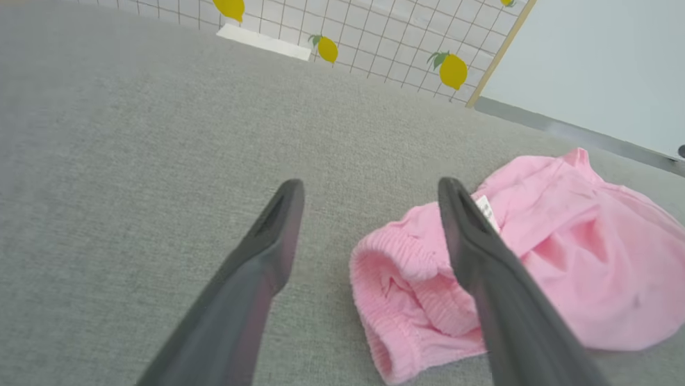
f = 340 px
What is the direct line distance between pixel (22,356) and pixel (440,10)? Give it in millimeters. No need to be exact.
861
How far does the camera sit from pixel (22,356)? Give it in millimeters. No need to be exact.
143
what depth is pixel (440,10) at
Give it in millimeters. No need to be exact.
745
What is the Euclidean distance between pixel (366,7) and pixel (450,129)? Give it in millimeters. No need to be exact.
557
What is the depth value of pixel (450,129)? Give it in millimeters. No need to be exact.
346
